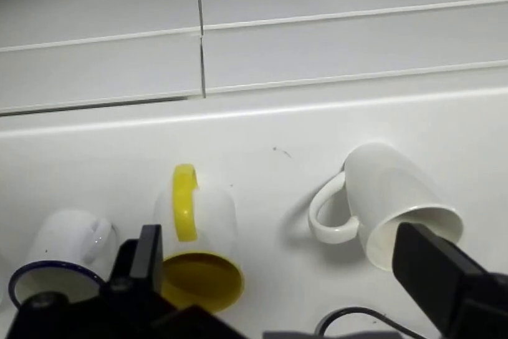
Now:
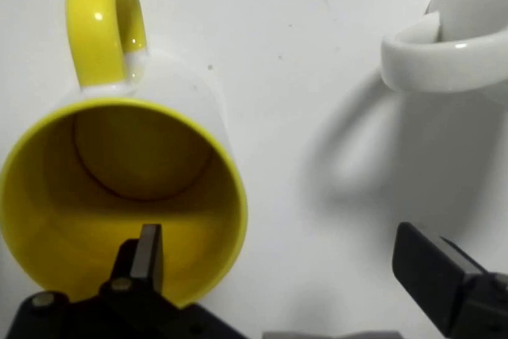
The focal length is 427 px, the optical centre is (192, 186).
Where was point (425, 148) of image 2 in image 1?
[343, 221]
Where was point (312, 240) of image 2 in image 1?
[281, 260]
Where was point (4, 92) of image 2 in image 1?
[122, 194]
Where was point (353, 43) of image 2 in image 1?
[304, 177]
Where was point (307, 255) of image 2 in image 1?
[278, 268]
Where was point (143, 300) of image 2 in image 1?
on the gripper
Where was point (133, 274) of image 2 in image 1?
on the gripper
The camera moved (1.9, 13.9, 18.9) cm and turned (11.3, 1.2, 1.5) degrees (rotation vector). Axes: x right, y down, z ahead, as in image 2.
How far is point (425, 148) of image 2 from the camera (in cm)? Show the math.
Match in image 1: (343, 221)
Lens distortion: small
Without the rotation = (343, 221) rotated by (-11.3, -1.2, -1.5) degrees = (340, 304)
Shift in y = 304 - 148 = 156 px
Pixels from centre = 304 - 186 = 118 px
Depth = (focal length * move down - pixels from centre * move ahead) / shift = (427 * 13.9 - 118 * 18.9) / 156 = (5935.3 - 2230.2) / 156 = 3705.1 / 156 = 23.8 cm
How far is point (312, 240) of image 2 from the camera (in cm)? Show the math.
Match in image 1: (281, 260)
Lens distortion: small
Without the rotation = (281, 260) rotated by (-11.3, -1.2, -1.5) degrees = (279, 348)
Shift in y = 348 - 240 = 108 px
Pixels from centre = 348 - 186 = 162 px
Depth = (focal length * move down - pixels from centre * move ahead) / shift = (427 * 13.9 - 162 * 18.9) / 108 = (5935.3 - 3061.8) / 108 = 2873.5 / 108 = 26.6 cm
